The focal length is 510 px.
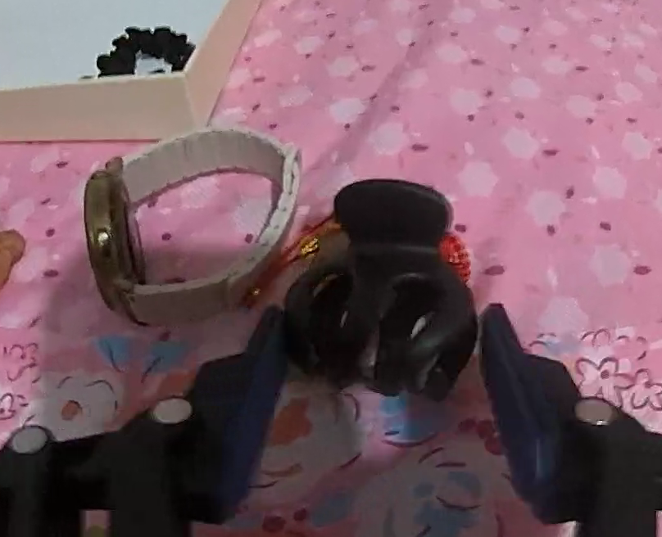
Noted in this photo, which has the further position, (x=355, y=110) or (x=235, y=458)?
(x=355, y=110)

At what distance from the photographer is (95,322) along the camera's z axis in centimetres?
15.4

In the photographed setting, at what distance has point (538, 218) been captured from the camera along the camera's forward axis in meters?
0.164

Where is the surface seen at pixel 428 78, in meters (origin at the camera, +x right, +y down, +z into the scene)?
(0.043, -0.085, 0.213)

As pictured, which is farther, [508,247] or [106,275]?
[508,247]

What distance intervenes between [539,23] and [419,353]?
0.224 m

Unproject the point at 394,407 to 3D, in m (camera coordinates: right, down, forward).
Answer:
(0.016, 0.038, 0.132)

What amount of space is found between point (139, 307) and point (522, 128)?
159mm

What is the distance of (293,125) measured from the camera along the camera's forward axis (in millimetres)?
203

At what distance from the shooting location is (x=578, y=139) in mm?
185

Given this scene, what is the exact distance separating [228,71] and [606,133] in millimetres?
176

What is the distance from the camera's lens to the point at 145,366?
0.472 ft

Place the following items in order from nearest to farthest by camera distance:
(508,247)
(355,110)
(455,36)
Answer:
(508,247)
(355,110)
(455,36)

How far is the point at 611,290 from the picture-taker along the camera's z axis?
0.145 m

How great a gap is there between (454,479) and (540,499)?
2.01 inches

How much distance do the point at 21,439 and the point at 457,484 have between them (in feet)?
0.321

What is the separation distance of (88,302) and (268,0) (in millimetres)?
215

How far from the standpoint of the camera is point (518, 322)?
0.470 feet

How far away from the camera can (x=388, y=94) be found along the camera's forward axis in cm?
20.9

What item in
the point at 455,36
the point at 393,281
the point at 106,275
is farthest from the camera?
the point at 455,36

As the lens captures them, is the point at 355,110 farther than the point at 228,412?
Yes

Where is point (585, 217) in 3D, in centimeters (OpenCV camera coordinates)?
(9.0, -1.6, 16.3)

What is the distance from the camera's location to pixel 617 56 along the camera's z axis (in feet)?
0.724
